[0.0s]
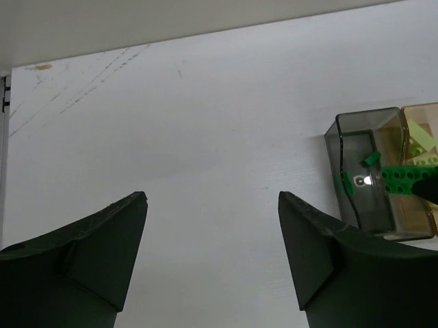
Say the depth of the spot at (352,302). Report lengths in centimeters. Roughly 6.7 centimetres.
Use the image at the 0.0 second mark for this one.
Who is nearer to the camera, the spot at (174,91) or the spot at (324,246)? The spot at (324,246).
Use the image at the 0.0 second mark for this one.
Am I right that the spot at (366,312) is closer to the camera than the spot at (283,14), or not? Yes
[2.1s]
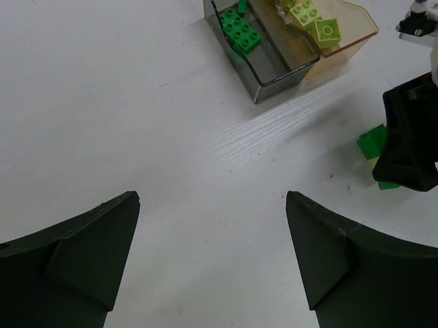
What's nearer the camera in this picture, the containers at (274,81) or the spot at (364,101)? It looks like the containers at (274,81) is nearer.
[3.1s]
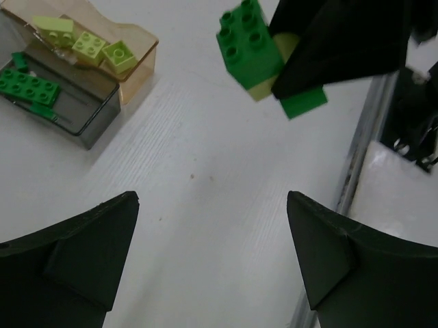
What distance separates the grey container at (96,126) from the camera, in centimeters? 31.5 centimetres or so.
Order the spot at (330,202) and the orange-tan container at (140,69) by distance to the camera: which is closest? the orange-tan container at (140,69)
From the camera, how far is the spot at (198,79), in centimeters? It's 40.9 centimetres away.
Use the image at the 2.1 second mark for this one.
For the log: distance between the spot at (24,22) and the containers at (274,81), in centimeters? Approximately 35.8 centimetres.
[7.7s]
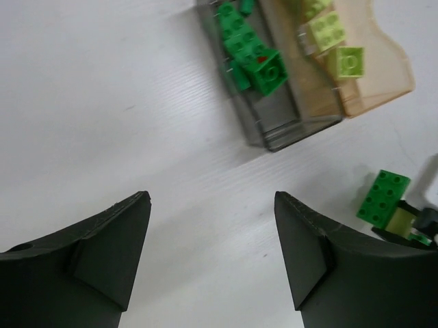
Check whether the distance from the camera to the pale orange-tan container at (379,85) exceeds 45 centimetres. No
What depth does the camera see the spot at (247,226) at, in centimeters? The spot at (247,226) sits about 29.8 centimetres away.
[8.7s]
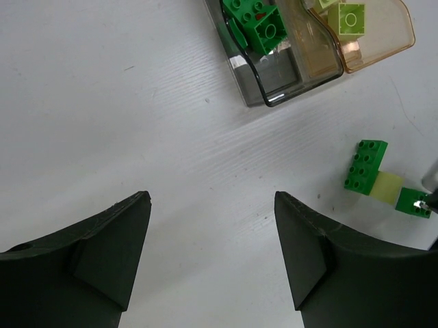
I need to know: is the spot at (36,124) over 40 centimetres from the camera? No
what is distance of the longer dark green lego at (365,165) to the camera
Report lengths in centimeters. Somewhere near 30.4 centimetres.
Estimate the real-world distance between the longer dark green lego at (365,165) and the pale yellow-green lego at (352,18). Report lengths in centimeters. Roughly 15.9 centimetres in a straight line.
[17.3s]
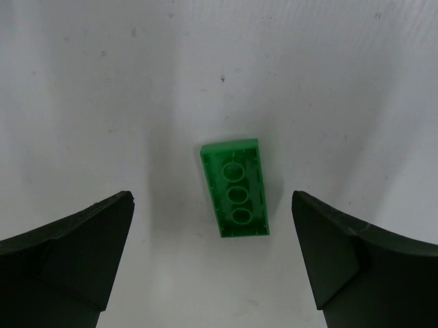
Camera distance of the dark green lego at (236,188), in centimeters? The camera is 16.0 centimetres from the dark green lego at (236,188).
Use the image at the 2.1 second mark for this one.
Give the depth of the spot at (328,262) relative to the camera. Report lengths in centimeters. The camera is 9.2 centimetres from the spot at (328,262).
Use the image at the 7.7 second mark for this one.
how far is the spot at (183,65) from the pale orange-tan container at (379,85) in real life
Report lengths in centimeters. About 23.3 centimetres apart.
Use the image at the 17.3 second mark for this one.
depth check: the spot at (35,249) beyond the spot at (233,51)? No
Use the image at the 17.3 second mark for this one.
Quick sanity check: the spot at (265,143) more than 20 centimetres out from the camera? No
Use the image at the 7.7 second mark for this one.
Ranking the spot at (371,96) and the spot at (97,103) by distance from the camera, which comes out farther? The spot at (371,96) is more distant.
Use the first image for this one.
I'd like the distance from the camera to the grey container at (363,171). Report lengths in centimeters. I'd estimate 37.6 centimetres.
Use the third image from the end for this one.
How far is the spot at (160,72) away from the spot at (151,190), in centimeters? Close to 11.7 centimetres.
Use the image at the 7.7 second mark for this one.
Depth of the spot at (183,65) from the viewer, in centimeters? The camera is 26.7 centimetres from the spot at (183,65).
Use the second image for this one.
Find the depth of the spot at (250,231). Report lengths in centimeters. Its depth is about 33.2 centimetres.
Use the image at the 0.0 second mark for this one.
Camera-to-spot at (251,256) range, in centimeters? I'd estimate 36.3 centimetres.
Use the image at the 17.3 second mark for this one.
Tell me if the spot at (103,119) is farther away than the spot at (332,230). Yes
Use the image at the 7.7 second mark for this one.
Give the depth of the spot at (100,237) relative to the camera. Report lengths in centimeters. Roughly 8.9 centimetres.
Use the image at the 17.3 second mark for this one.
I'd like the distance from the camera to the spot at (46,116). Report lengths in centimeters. The depth is 15.8 centimetres.
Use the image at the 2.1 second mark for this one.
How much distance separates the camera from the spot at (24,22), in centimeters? 37.0 centimetres, roughly.
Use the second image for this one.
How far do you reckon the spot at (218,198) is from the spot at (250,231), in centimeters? Just about 5.7 centimetres.
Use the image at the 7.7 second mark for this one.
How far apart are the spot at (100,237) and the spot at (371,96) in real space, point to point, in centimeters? The distance is about 33.5 centimetres.
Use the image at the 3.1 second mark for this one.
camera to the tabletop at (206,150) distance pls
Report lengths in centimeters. 38.2 centimetres or so.
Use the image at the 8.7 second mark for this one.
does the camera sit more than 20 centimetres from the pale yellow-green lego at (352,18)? Yes
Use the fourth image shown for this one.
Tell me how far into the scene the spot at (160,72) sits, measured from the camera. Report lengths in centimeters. I'd estimate 26.3 centimetres.
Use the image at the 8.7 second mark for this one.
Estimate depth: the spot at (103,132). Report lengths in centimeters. It's roughly 26.2 centimetres from the lens.
